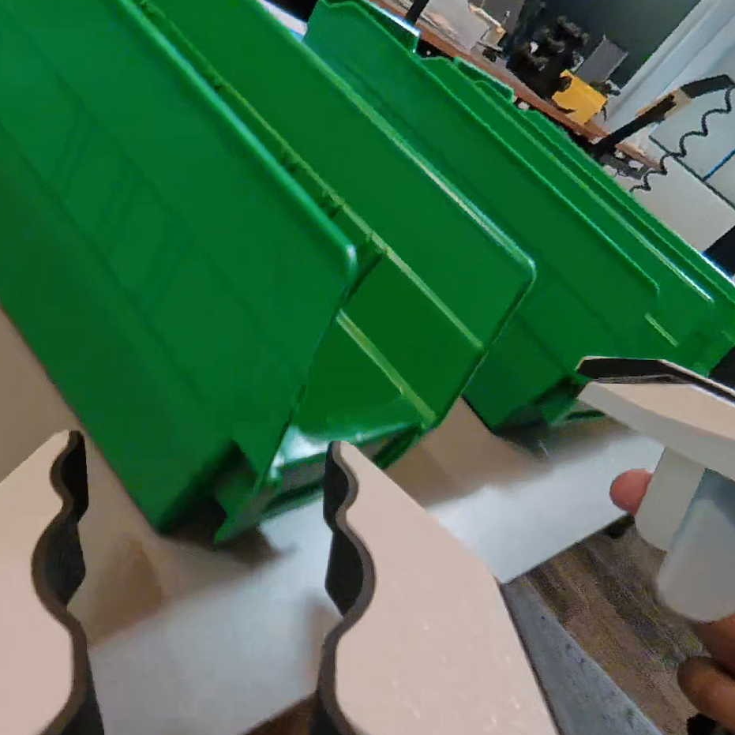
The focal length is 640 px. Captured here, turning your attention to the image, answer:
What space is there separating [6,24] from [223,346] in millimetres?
112

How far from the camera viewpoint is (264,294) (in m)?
0.139

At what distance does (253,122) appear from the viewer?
0.815ft

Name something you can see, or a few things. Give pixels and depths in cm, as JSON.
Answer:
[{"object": "dark brown floor", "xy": [609, 570], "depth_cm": 211.4}]

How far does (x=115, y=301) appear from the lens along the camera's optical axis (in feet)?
0.551

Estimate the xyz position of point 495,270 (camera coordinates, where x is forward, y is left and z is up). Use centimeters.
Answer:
(21.5, -3.5, 2.6)

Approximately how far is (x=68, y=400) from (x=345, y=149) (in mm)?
124

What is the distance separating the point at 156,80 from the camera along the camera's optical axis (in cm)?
14.8

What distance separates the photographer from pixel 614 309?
34.1 centimetres

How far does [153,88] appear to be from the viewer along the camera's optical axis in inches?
5.86

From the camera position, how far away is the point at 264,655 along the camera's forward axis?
17.0 cm

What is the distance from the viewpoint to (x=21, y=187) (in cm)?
18.4

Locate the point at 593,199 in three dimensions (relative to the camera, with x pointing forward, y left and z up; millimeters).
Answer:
(449, -125, 92)
